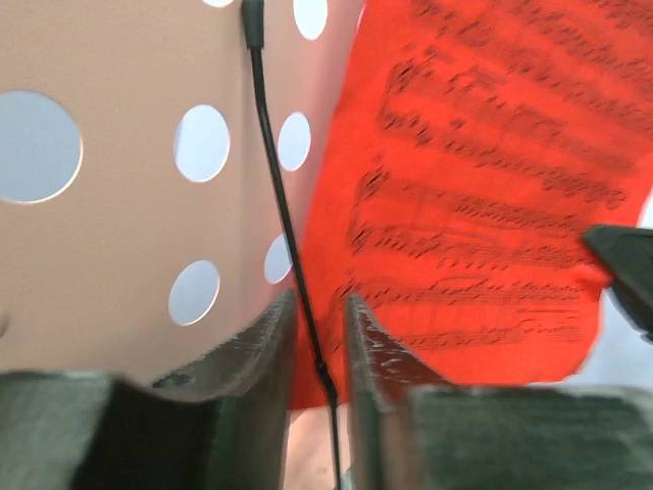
<question>Check which of the spot at (638,129) and the spot at (193,115) is farther from the camera.</question>
<answer>The spot at (638,129).</answer>
<question>I'd like to know which is nearer the camera: the spot at (572,463) or the spot at (306,382).</question>
<answer>The spot at (572,463).</answer>
<question>Along the viewing direction, how far away is the spot at (86,36)? Answer in mm.</question>
<answer>87mm.</answer>
<question>Depth of the spot at (45,133) from the viewer? Answer in mm.</question>
<answer>87mm.</answer>
<question>What distance separates the spot at (638,129) from the spot at (45,133)? Answer in mm.</question>
<answer>252mm.</answer>
<question>Can you estimate how far the spot at (345,181) is from the spot at (306,382)? Answer in mm.</question>
<answer>76mm.</answer>
<question>What depth does the camera see the spot at (345,181) at? Answer in mm.</question>
<answer>150mm.</answer>
